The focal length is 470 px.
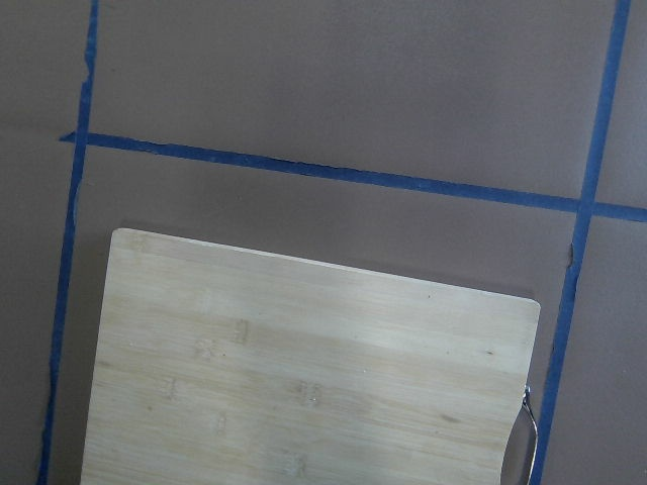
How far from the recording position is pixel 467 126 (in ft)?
1.19

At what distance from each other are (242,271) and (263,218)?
4.6 centimetres

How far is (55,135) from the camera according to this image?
1.288 feet

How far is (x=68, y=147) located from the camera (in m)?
0.39

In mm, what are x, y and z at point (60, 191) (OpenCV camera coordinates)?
(-223, -42, 394)

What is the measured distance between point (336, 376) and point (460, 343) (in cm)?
9.9

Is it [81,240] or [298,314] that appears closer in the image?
[298,314]

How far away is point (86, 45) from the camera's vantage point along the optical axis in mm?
387

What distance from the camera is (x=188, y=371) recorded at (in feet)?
1.23

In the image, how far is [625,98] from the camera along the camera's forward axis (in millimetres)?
350

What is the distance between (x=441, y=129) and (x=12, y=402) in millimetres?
430

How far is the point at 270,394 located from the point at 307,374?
1.35 inches

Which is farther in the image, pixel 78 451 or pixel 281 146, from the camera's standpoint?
pixel 78 451

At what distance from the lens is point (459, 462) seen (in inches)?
14.15

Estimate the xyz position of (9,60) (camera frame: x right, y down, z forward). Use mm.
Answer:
(-267, -153, 393)

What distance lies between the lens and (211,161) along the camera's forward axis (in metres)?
0.38

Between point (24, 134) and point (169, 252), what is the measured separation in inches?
6.48

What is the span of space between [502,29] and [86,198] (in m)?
0.36

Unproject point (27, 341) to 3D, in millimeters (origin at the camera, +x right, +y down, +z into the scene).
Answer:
(-256, 86, 402)

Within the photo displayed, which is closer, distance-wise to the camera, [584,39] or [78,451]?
[584,39]

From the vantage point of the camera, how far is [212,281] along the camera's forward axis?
1.219ft
